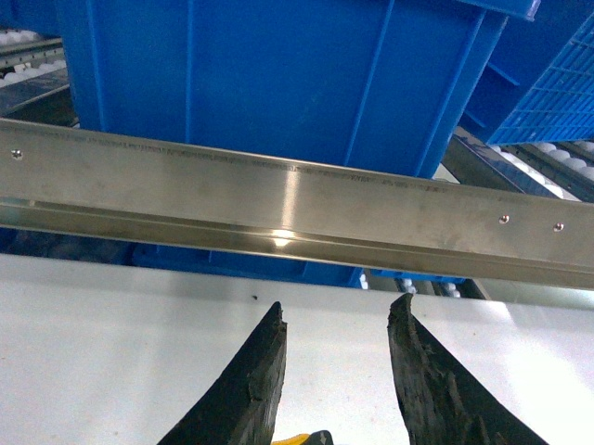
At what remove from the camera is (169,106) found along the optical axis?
28.6 centimetres

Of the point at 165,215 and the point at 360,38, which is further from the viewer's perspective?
the point at 165,215

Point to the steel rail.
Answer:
[297,199]

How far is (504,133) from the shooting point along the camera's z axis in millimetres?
563

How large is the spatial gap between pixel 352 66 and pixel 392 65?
0.097ft

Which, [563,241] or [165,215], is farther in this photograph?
[563,241]

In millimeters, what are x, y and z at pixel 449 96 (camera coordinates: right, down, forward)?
(112, -103, 285)

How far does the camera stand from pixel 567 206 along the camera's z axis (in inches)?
13.04

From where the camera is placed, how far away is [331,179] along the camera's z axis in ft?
0.964

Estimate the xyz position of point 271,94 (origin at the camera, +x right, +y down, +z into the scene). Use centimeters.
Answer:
(-2.5, -10.4, 28.3)

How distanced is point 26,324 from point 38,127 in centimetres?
18.7

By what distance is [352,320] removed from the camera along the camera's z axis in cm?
40.4

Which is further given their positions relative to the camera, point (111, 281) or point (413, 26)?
point (111, 281)

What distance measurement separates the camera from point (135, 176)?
0.283 m

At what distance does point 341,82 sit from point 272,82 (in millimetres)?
52

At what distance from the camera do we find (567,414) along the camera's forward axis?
1.232 ft

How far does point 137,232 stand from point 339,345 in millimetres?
221

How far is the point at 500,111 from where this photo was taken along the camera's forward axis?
528mm
